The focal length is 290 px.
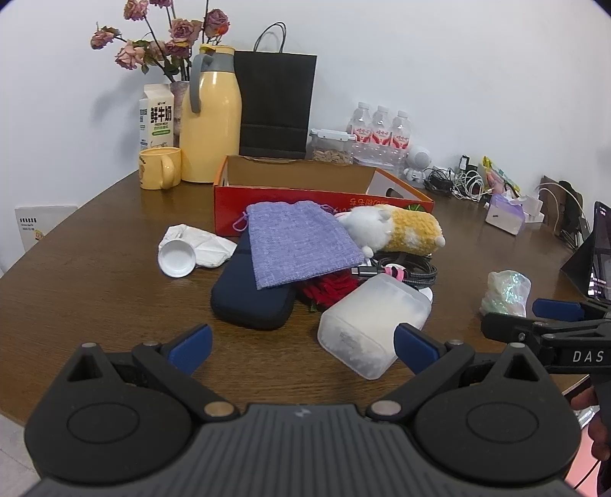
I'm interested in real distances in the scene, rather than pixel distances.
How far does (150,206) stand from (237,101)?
0.298 meters

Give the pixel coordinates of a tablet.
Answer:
(596, 260)

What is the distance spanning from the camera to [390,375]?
0.207 meters

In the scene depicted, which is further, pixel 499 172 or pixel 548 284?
pixel 499 172

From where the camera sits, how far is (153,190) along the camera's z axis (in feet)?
1.703

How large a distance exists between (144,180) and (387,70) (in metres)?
0.733

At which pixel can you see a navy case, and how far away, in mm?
[248, 298], 233 mm

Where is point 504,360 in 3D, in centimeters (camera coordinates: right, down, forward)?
(6.6, 3.4, 7.2)

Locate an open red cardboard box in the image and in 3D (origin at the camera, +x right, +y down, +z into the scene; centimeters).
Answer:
(269, 196), at (-4.4, -7.5, 35.3)

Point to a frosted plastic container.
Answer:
(367,325)

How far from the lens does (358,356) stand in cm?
19.8

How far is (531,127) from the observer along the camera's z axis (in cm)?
79.4

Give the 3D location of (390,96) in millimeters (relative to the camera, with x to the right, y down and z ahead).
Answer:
(262, -486, 745)

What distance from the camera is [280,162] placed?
0.551 meters

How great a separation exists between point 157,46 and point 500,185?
1.145 meters

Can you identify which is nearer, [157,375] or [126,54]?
[157,375]

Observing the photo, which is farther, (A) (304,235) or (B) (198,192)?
(B) (198,192)

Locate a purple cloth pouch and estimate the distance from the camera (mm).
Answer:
(298, 245), 281 mm

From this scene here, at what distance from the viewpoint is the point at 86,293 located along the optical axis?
0.234 metres

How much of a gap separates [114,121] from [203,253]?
750mm

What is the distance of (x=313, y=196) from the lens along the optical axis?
36.3 cm

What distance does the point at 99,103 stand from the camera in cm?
64.5

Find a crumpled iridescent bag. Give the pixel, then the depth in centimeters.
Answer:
(506, 287), 25.2 centimeters
